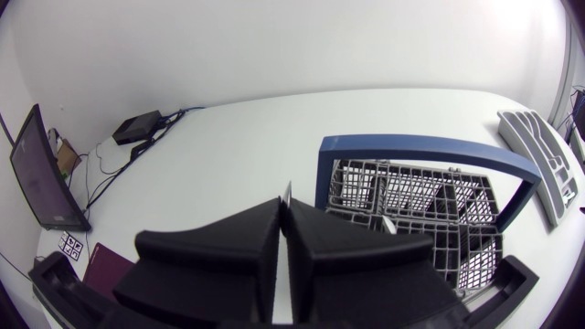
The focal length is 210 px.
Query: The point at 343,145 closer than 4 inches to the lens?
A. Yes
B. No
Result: B.
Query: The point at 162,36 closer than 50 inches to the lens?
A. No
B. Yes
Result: B.
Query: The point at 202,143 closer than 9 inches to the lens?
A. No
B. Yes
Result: A.
